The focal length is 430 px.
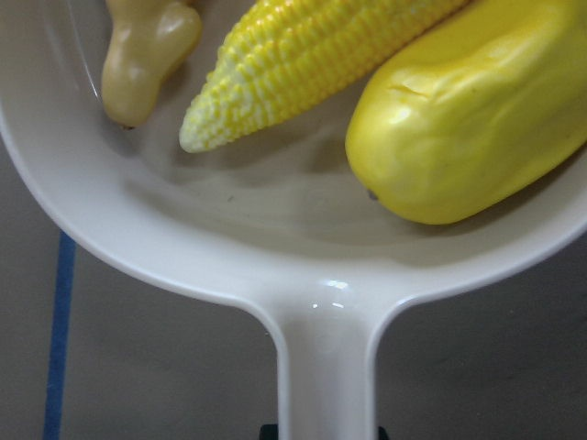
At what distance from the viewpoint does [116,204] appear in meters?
0.165

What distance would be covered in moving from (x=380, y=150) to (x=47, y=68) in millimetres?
132

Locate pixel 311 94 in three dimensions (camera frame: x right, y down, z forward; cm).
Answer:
(0.6, -4.7, 15.6)

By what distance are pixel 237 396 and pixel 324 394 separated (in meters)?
0.127

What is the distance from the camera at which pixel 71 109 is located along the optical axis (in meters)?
0.171

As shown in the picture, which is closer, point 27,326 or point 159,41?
point 159,41

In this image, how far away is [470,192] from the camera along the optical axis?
0.477ft

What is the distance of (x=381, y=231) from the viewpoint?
17.6 cm

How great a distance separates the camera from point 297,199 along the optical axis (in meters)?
0.183

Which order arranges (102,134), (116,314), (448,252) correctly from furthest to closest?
1. (116,314)
2. (102,134)
3. (448,252)

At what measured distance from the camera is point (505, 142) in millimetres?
140

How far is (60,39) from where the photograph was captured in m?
0.171

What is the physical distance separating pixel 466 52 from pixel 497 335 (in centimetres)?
16.7

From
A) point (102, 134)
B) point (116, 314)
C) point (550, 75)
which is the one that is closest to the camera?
point (550, 75)

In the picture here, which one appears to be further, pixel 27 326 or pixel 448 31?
pixel 27 326

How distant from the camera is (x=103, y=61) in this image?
0.180m

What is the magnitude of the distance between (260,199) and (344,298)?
61 millimetres

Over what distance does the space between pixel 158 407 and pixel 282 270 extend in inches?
5.77

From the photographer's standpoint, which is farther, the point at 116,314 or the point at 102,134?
the point at 116,314

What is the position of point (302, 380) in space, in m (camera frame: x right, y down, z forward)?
(0.003, 0.050, 0.136)

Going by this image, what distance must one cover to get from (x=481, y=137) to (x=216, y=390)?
19.6 cm

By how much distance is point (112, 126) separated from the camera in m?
0.184

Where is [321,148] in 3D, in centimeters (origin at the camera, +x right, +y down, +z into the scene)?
(1.2, -3.2, 18.5)
